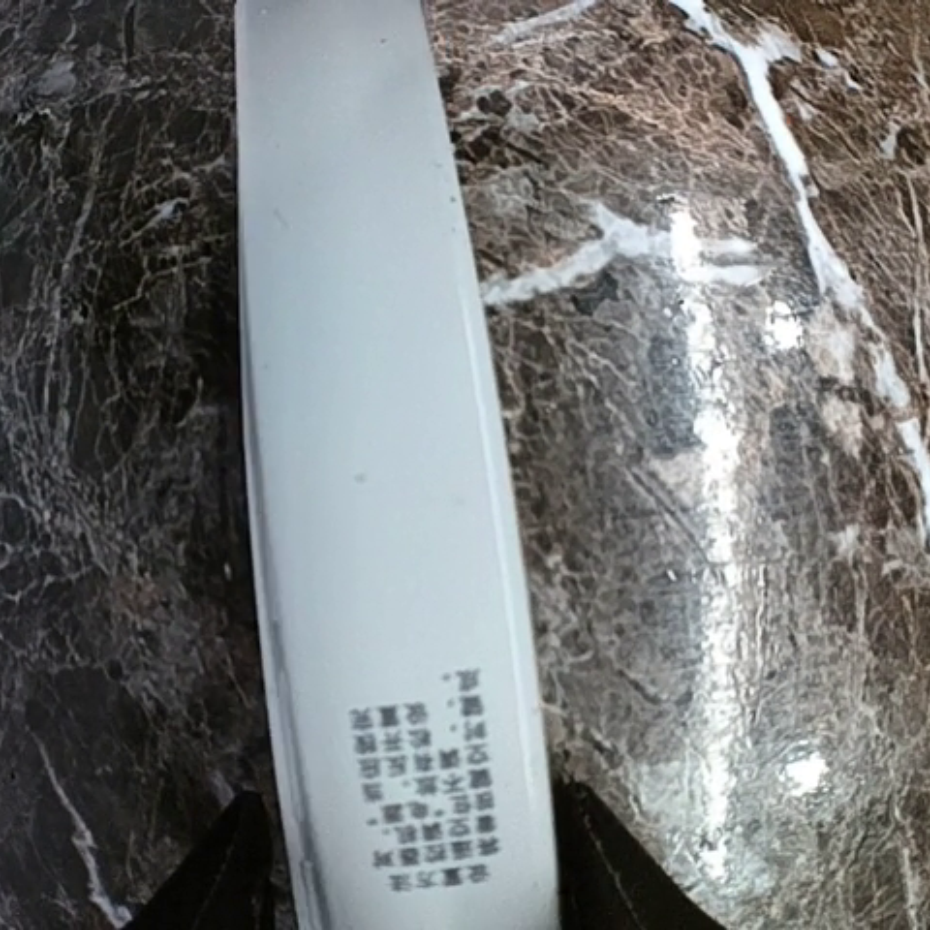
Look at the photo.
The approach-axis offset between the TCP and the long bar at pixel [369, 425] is 8 mm.
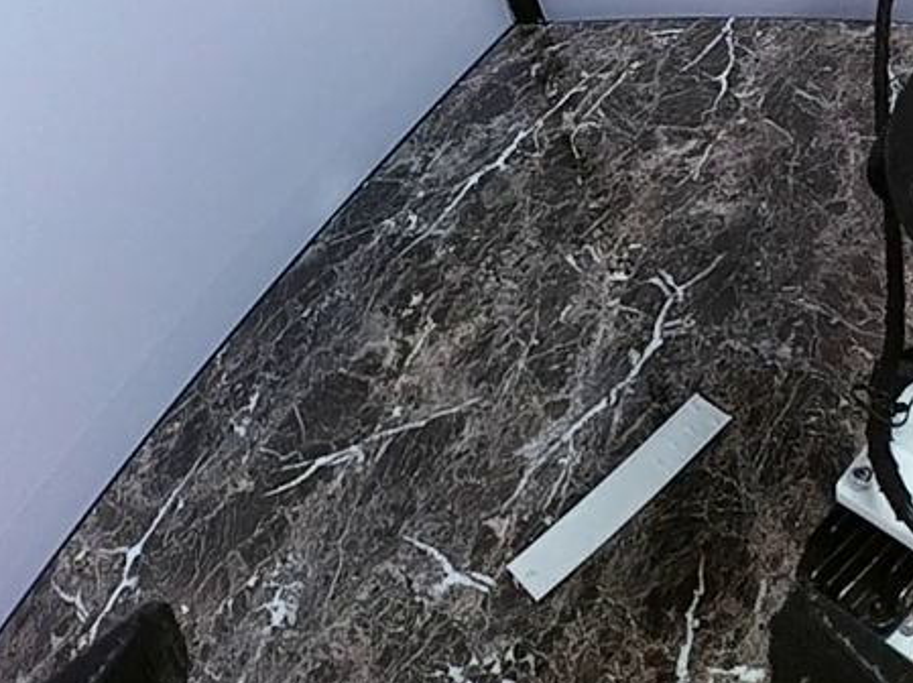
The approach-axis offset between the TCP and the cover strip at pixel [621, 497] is 226 mm.
